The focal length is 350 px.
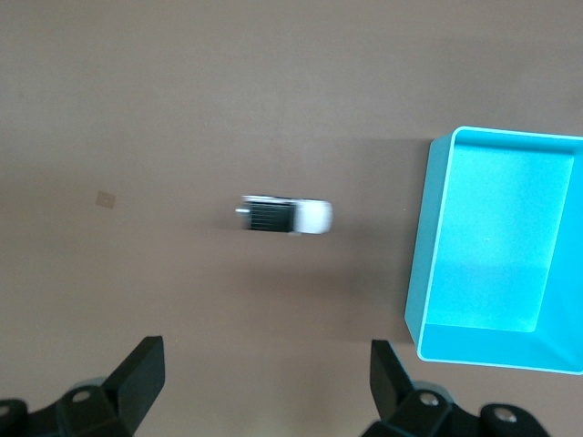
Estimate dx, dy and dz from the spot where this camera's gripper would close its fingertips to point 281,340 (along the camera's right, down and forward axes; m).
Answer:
(-0.009, 0.143, 0.431)

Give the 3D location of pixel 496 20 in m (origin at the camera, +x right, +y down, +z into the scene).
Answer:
(0.292, -0.288, 0.504)

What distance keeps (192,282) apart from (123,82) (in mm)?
330

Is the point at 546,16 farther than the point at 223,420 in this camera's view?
No

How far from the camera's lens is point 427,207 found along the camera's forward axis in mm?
515

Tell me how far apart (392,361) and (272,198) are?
0.44 metres

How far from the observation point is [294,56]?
51.9 centimetres

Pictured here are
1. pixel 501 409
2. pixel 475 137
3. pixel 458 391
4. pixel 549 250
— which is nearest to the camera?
pixel 501 409

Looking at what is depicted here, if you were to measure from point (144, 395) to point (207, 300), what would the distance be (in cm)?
47.0

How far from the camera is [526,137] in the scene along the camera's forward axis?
43.4 centimetres

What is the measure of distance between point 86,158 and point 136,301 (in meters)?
0.24

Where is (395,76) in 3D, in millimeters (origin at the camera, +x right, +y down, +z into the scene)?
(151, -214, 520)

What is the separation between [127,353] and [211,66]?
0.50 metres

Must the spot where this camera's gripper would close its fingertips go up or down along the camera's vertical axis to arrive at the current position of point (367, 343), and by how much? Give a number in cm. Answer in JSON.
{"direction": "down", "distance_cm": 14.9}

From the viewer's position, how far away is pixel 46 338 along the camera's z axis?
60.5 cm

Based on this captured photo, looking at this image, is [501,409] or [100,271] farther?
[100,271]

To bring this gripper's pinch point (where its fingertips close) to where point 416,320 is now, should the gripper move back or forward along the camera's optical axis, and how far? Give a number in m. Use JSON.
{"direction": "forward", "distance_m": 0.336}

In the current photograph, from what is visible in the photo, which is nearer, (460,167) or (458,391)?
(460,167)

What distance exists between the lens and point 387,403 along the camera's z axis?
0.12 metres

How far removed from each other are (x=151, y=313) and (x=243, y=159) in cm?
30.3

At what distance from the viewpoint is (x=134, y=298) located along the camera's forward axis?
589mm

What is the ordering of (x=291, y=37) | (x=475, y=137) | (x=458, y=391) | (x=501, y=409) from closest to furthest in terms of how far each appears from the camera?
(x=501, y=409), (x=475, y=137), (x=291, y=37), (x=458, y=391)

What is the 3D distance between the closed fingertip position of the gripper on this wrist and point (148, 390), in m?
0.05

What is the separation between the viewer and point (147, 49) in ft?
1.71

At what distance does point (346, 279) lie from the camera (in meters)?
0.57

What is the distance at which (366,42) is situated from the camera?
0.51m

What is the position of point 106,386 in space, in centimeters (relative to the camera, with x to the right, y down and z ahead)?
(-6.2, 5.5, 11.5)
